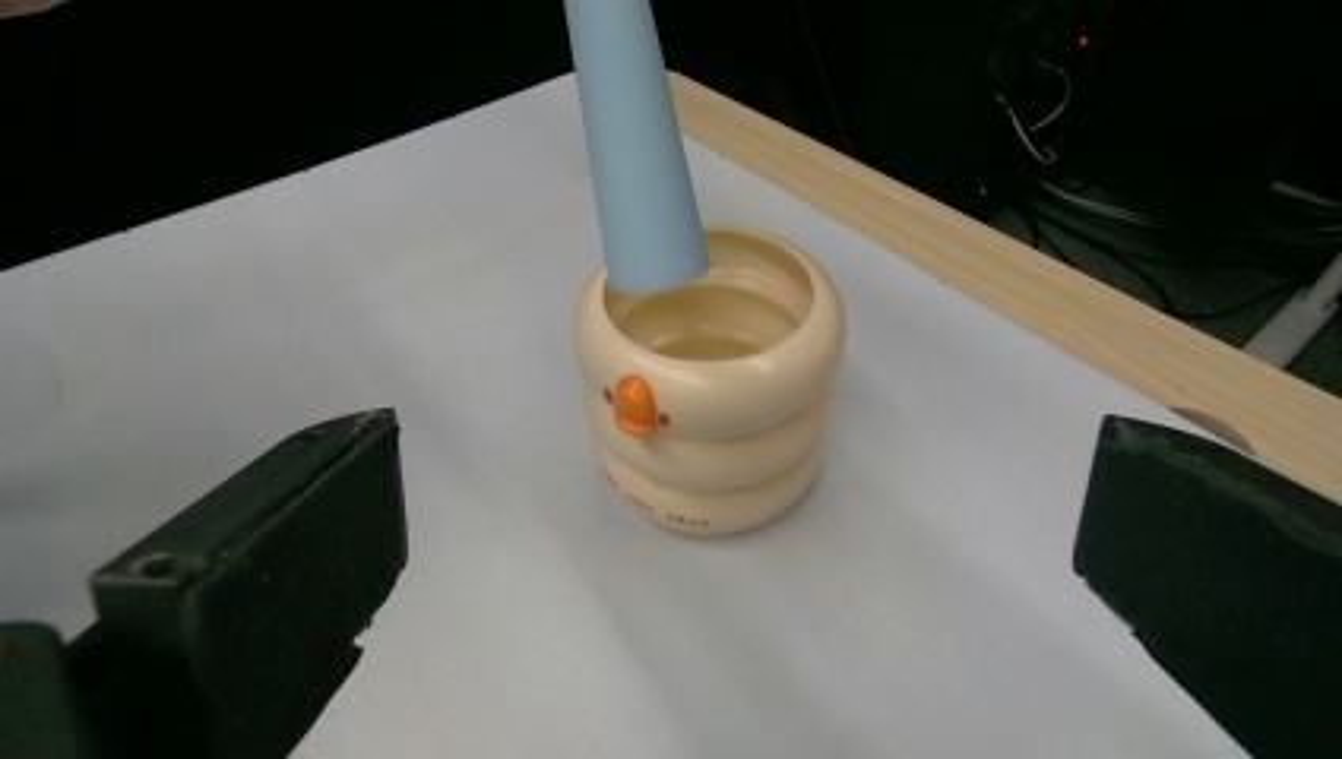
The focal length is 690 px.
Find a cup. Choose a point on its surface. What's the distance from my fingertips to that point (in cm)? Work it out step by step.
Where the fingertips would meet: pixel (724, 419), depth ≈ 11.2 cm
Cup: pixel (691, 336), depth ≈ 30.0 cm
Ahead = object depth - fingertip depth = 30.0 - 11.2 = 18.8 cm
Right of the fingertips ≈ 0.0 cm
Down from the fingertips ≈ -2.5 cm
Straight-line distance = √(ahead² + right² + down²) = √(18.8² + 0.0² + (-2.5)²) = 19.0 cm
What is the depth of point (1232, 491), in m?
0.066
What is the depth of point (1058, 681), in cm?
24.7
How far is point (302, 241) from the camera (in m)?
0.468
